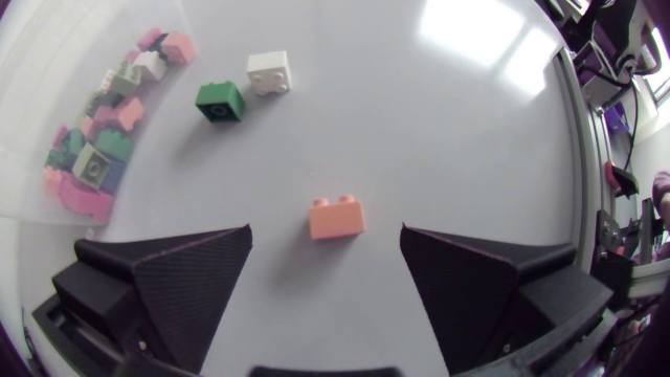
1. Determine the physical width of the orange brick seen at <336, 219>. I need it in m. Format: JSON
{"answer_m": 0.019}
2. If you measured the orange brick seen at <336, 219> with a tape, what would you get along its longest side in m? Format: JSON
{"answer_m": 0.031}
